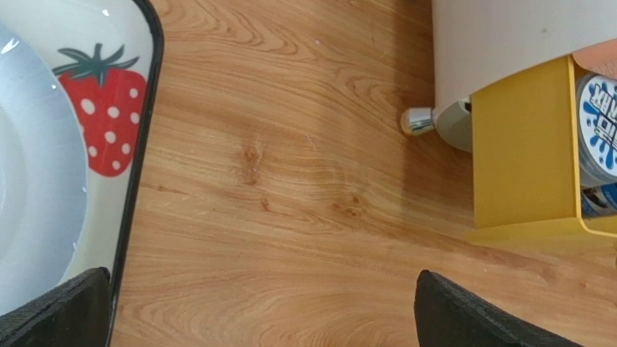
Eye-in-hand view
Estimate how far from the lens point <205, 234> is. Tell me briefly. About 36.1 cm from the camera.
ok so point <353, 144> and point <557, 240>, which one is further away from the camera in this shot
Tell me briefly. Point <353, 144> is the more distant one.
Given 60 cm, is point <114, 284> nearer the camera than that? yep
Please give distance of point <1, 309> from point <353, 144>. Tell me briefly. Somewhere around 27.7 cm.
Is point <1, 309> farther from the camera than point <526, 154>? nope
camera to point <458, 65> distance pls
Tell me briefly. Point <458, 65> sits about 38.8 cm away.
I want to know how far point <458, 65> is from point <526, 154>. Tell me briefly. I get 9.3 cm.
